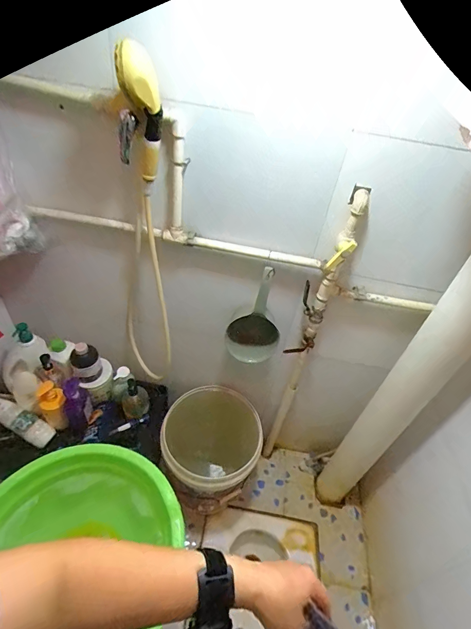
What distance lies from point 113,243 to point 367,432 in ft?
2.98

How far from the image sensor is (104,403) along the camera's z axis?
1098 millimetres

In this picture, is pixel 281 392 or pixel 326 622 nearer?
pixel 326 622

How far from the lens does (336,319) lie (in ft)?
3.10

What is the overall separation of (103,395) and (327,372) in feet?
2.36

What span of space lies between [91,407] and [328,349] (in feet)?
2.50

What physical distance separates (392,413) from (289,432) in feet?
1.43

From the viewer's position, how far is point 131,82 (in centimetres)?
51.8

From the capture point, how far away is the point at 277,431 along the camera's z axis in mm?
1265

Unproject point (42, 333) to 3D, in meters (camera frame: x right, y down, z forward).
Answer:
(-0.714, 0.071, 1.249)

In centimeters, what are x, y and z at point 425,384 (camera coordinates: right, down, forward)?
(46.2, 17.0, 82.2)

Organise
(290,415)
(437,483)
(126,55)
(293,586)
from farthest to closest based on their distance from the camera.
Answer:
(290,415) > (437,483) > (126,55) > (293,586)

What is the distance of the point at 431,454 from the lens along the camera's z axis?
3.108 ft

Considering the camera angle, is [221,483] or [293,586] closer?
[293,586]

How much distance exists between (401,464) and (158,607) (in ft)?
3.20

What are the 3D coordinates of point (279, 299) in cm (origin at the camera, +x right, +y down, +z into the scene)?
(10.8, -3.6, 83.0)

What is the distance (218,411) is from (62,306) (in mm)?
658

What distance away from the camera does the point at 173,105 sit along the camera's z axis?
1.965 feet

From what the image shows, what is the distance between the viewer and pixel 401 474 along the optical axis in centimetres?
105.9

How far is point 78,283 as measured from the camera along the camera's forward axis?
1.06m

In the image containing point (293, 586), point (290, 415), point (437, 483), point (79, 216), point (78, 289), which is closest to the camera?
point (293, 586)

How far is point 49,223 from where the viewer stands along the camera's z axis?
0.82m

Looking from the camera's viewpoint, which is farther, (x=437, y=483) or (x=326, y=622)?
(x=437, y=483)
